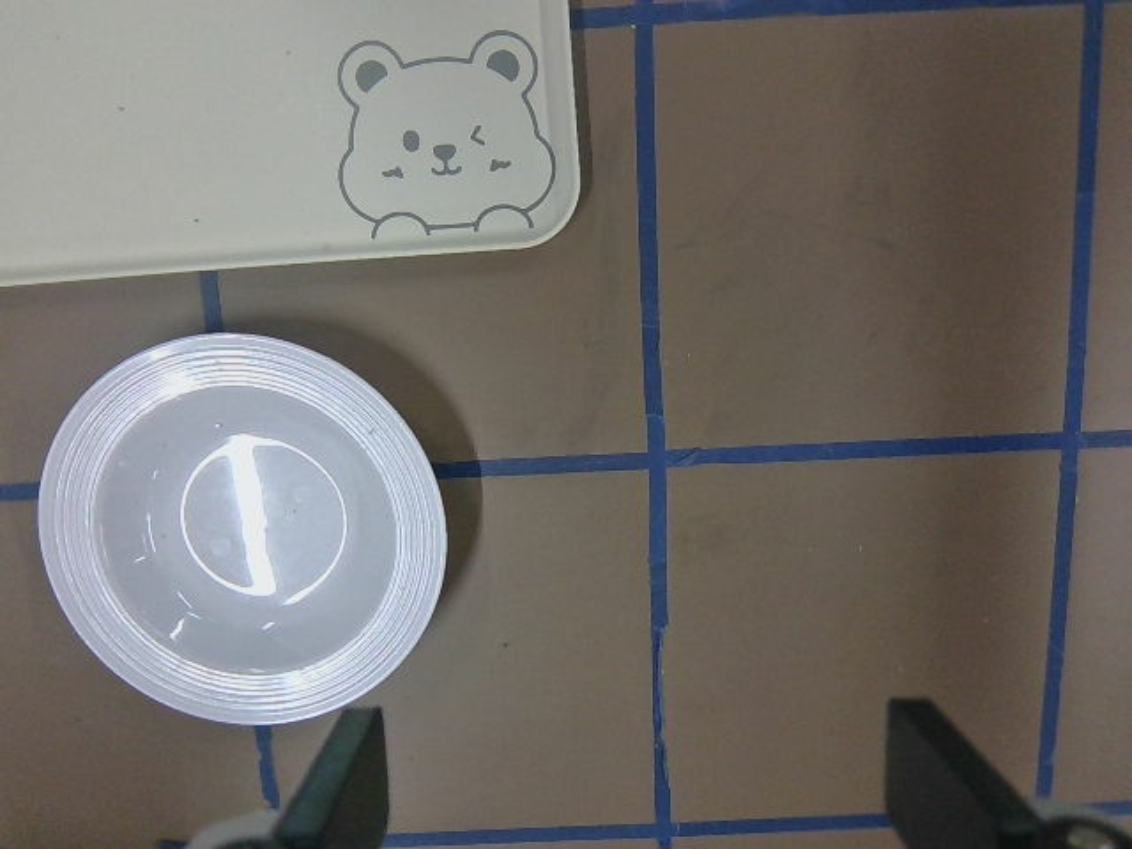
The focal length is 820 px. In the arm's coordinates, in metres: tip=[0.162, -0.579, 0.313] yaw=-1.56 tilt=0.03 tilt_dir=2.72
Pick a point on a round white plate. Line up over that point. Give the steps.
Round white plate: pixel (241, 513)
Where the gripper would land: (600, 458)
Error right in the picture ≈ -0.207 m
Error up in the picture ≈ -0.029 m
Picture right, in the arm's axes = (cos(yaw), sin(yaw)) = (cos(-1.56), sin(-1.56)) = (0.011, -1.000)
Picture up, in the arm's axes = (-sin(yaw), cos(yaw)) = (1.000, 0.011)
Move = error right × picture right + error up × picture up = -0.207 × (0.011, -1.000) + (-0.029) × (1.000, 0.011) = (-0.031, 0.207) m
Goal = tip + move = (0.162, -0.579) + (-0.031, 0.207) = (0.131, -0.372) m
Length of the move = √((-0.031)² + 0.207²) = 0.209 m
Lined up already (within 0.02 m)? 0.209 ≥ 0.02, so no
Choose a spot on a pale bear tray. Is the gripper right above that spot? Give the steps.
Pale bear tray: pixel (202, 133)
Where the gripper would land: (600, 458)
Error right in the picture ≈ -0.210 m
Error up in the picture ≈ 0.182 m
Picture right, in the arm's axes = (cos(yaw), sin(yaw)) = (cos(-1.56), sin(-1.56)) = (0.011, -1.000)
Picture up, in the arm's axes = (-sin(yaw), cos(yaw)) = (1.000, 0.011)
Move = error right × picture right + error up × picture up = -0.210 × (0.011, -1.000) + 0.182 × (1.000, 0.011) = (0.180, 0.212) m
Goal = tip + move = (0.162, -0.579) + (0.180, 0.212) = (0.342, -0.367) m
Length of the move = √(0.180² + 0.212²) = 0.278 m
Lined up (within 0.02 m)? 0.278 ≥ 0.02, so no
